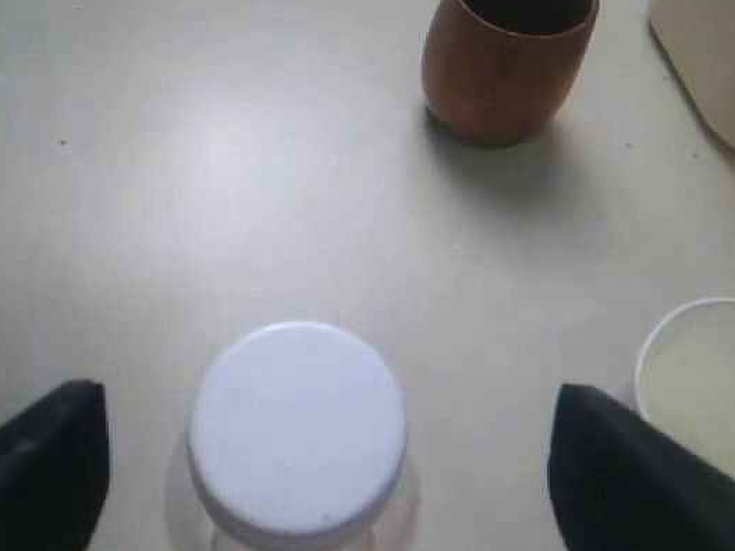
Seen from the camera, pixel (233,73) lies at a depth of 369 millimetres.
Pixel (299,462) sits 117 millimetres from the camera.
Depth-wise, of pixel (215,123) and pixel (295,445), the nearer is pixel (295,445).
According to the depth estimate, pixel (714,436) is 277 millimetres from the camera.
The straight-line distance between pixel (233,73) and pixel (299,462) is 297 millimetres.
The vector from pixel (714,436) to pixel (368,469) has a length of 210 millimetres.
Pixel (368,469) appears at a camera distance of 117 millimetres.
